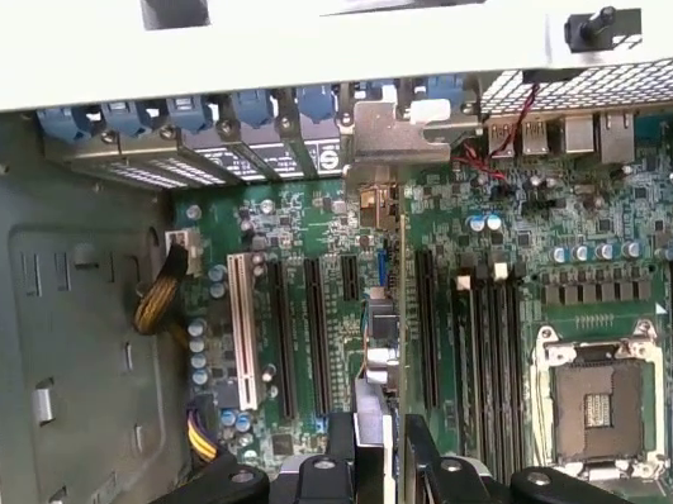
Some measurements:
Need the closer of the surface at <29, 378> and the surface at <335, 452> to the camera. Return JSON.
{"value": "surface at <335, 452>"}
Not the pixel distance, the real one: how far is the surface at <335, 452> from the surface at <36, 362>? Answer in centimeters. Return JSON.
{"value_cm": 11}
Tell me which of the surface at <511, 84> and the surface at <615, 39> is more distant from the lens. Return JSON.
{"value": "surface at <511, 84>"}
How far is the surface at <503, 355> from where the picture was taken? Answer in centimeters. Return JSON.
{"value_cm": 28}
